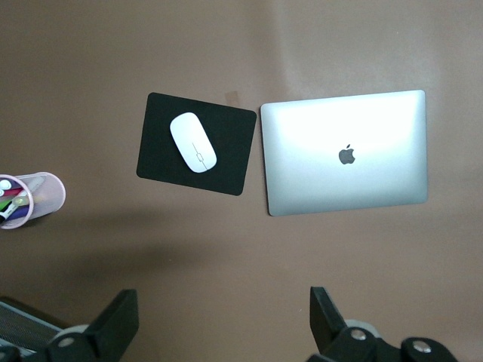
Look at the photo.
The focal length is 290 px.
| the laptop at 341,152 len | 30 centimetres |
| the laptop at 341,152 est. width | 21 centimetres |
